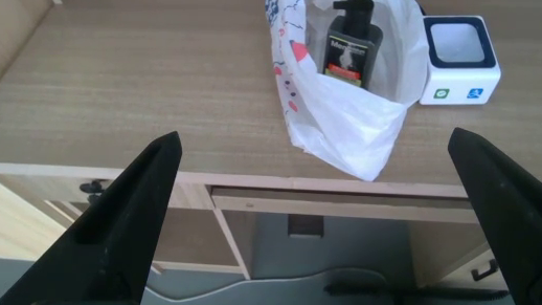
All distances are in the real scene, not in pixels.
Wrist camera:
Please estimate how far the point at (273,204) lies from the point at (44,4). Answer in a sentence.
My estimate is 49.5 cm.
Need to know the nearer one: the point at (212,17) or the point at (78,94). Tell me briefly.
The point at (78,94), I think.
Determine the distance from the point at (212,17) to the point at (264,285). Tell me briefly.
Approximately 72.3 cm.
